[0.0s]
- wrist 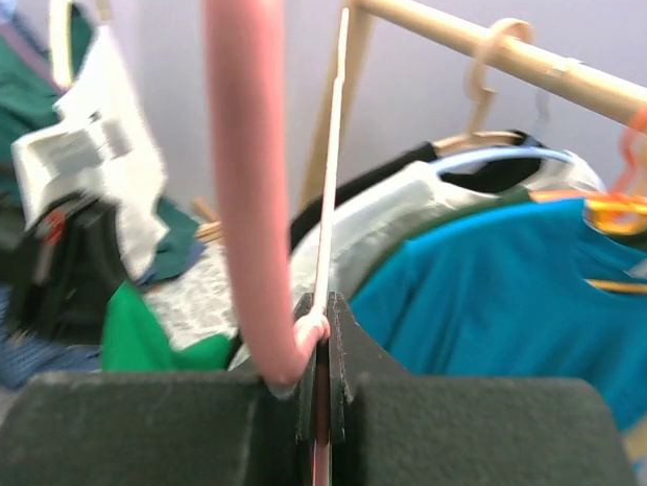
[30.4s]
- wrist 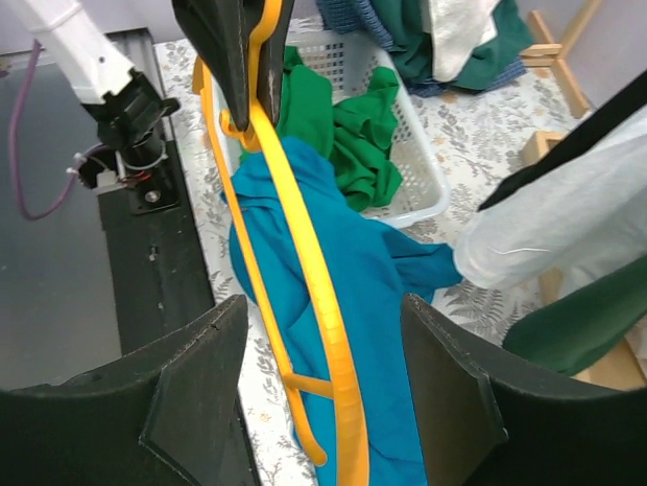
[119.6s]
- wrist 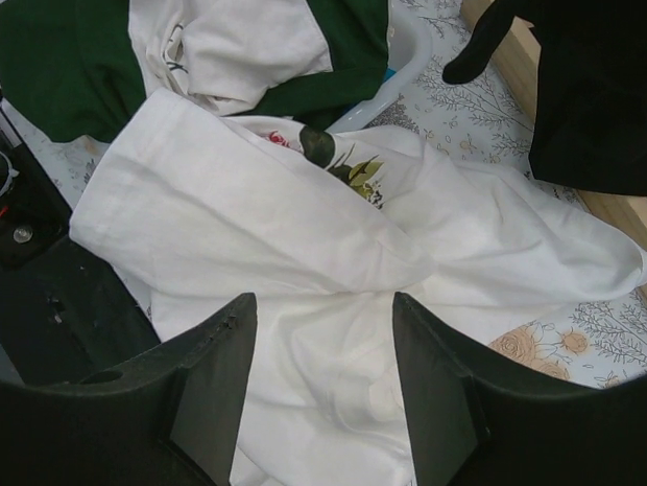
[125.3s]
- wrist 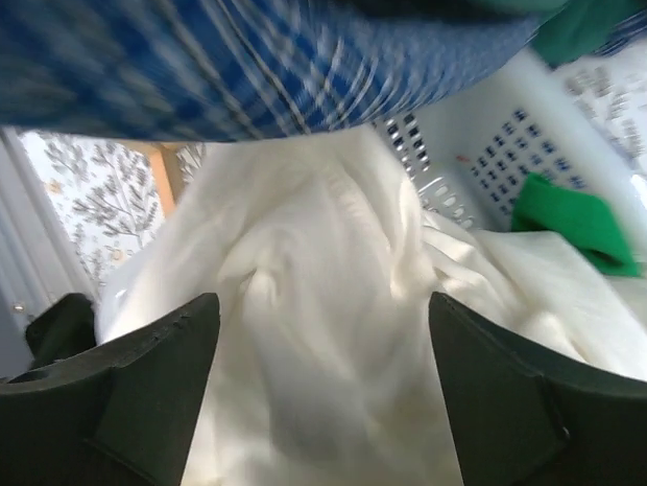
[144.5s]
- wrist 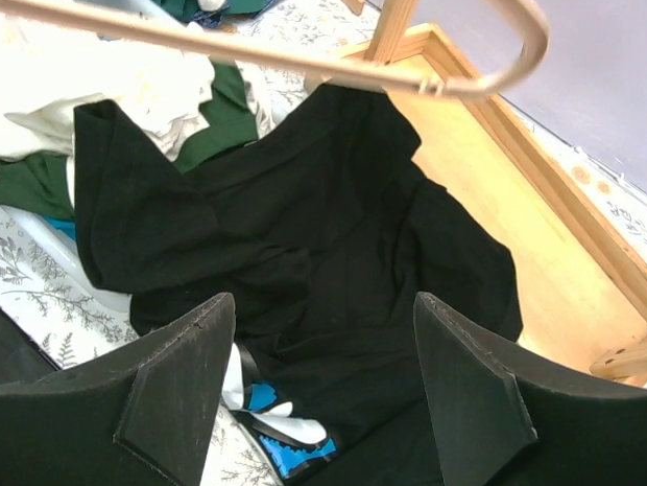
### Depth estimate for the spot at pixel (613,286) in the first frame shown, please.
~39.0 cm

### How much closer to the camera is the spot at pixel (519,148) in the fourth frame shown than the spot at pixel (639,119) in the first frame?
8.8 cm

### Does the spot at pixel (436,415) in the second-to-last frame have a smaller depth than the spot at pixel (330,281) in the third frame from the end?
Yes

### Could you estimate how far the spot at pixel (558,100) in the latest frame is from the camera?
~66.1 cm

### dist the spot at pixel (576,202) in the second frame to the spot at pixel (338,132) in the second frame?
~33.3 cm

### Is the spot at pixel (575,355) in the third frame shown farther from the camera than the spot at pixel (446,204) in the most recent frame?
No

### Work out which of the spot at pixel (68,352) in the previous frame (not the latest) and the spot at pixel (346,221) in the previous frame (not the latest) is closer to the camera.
The spot at pixel (346,221) in the previous frame (not the latest)

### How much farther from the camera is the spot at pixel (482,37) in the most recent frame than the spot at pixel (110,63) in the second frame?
19.2 cm

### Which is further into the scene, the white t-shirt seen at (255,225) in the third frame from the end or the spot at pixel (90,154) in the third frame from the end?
The spot at pixel (90,154) in the third frame from the end

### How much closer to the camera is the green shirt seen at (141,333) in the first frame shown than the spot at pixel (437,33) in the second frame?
27.5 cm

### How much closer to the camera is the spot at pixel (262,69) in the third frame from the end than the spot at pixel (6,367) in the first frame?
19.5 cm

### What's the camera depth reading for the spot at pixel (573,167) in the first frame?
~41.3 cm

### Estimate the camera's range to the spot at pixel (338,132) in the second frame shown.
~55.0 cm

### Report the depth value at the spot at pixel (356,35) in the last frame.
~68.4 cm

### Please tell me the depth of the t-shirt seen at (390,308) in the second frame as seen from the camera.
~45.9 cm

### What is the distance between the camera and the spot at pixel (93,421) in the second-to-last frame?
~7.0 cm

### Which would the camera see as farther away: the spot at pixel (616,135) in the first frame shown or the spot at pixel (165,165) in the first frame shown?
The spot at pixel (165,165) in the first frame shown

